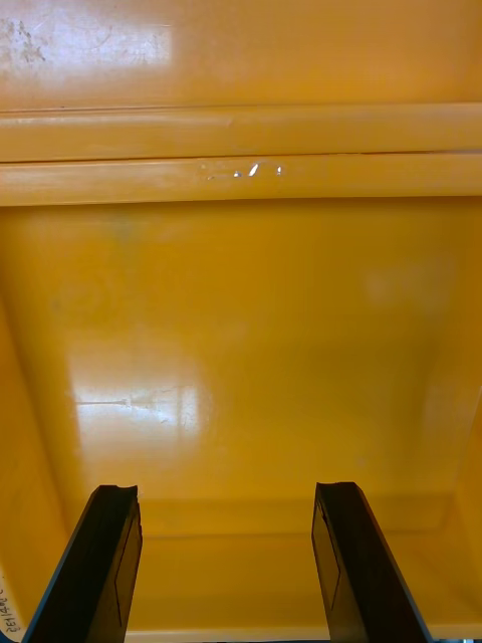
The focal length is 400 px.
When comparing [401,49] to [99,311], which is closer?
[401,49]

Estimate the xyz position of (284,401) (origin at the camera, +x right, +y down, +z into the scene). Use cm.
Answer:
(3.5, 5.9, 26.1)

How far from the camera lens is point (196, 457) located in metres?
0.281

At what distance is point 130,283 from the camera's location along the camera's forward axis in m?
0.228

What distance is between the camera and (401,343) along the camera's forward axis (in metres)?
0.244

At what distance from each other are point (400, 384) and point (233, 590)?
0.193 meters

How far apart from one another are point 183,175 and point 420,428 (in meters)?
0.236

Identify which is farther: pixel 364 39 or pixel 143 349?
pixel 143 349

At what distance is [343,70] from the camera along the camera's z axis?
18.5 cm

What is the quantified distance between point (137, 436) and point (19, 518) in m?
0.087

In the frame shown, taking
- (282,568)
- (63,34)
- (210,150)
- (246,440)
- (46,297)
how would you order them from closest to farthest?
(210,150) → (63,34) → (46,297) → (246,440) → (282,568)

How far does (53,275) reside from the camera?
22.6 centimetres

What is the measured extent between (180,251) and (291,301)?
71 mm

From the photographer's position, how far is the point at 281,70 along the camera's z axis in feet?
0.608

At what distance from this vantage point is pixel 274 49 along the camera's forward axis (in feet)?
0.597

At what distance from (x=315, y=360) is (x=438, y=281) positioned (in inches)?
3.34

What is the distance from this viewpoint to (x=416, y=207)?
0.210 metres

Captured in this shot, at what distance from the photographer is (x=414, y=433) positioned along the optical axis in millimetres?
273

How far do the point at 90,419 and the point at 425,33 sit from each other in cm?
28.7

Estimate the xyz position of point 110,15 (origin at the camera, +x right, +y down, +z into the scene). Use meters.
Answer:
(-0.055, -0.134, 0.177)

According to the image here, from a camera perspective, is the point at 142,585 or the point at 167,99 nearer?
the point at 167,99

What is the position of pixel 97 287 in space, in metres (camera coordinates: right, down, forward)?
(-0.077, -0.014, 0.229)

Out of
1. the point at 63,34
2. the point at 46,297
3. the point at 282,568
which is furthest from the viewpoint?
the point at 282,568
